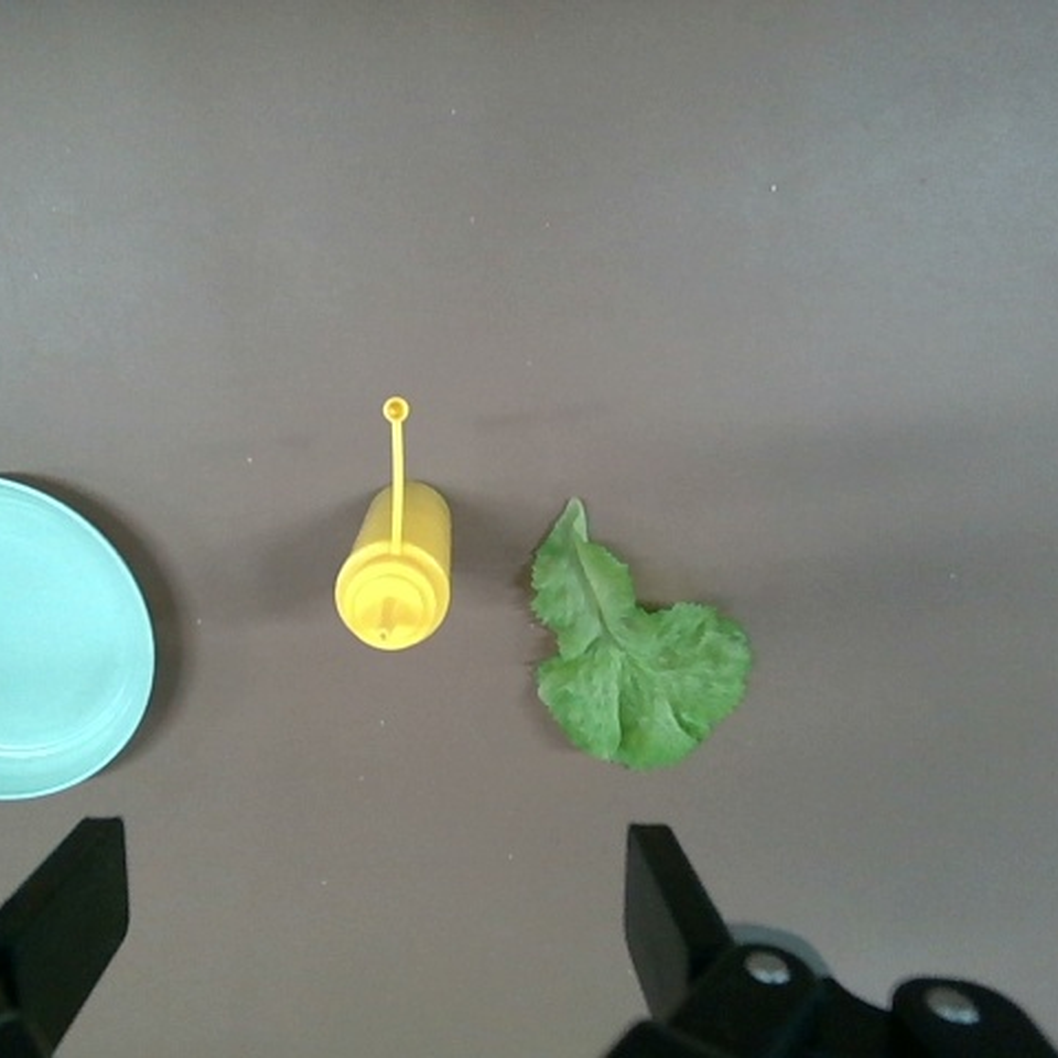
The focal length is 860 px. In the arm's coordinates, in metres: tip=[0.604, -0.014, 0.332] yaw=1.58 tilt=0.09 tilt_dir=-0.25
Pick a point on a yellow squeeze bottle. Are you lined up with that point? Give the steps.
Yellow squeeze bottle: at (393, 583)
Where the gripper would land: (418, 588)
Gap right in the picture ≈ -0.009 m
Gap up in the picture ≈ 0.002 m
Picture right, in the arm's axes = (cos(yaw), sin(yaw)) = (cos(1.58), sin(1.58)) = (-0.009, 1.000)
Picture up, in the arm's axes = (-sin(yaw), cos(yaw)) = (-1.000, -0.009)
Move = gap right × picture right + gap up × picture up = -0.009 × (-0.009, 1.000) + 0.002 × (-1.000, -0.009) = (-0.002, -0.009) m
Goal = tip + move = (0.604, -0.014) + (-0.002, -0.009) = (0.602, -0.023) m
Distance to move = √((-0.002)² + (-0.009)²) = 0.009 m
Lined up (within 0.02 m)? 0.009 < 0.02, so yes
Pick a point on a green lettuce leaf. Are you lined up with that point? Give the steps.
Green lettuce leaf: at (638, 684)
Where the gripper would land: (418, 588)
Gap right in the picture ≈ 0.122 m
Gap up in the picture ≈ -0.100 m
Picture right, in the arm's axes = (cos(yaw), sin(yaw)) = (cos(1.58), sin(1.58)) = (-0.009, 1.000)
Picture up, in the arm's axes = (-sin(yaw), cos(yaw)) = (-1.000, -0.009)
Move = gap right × picture right + gap up × picture up = 0.122 × (-0.009, 1.000) + (-0.100) × (-1.000, -0.009) = (0.099, 0.123) m
Goal = tip + move = (0.604, -0.014) + (0.099, 0.123) = (0.703, 0.109) m
Distance to move = √(0.099² + 0.123²) = 0.158 m
Lined up (within 0.02 m)? 0.158 ≥ 0.02, so no
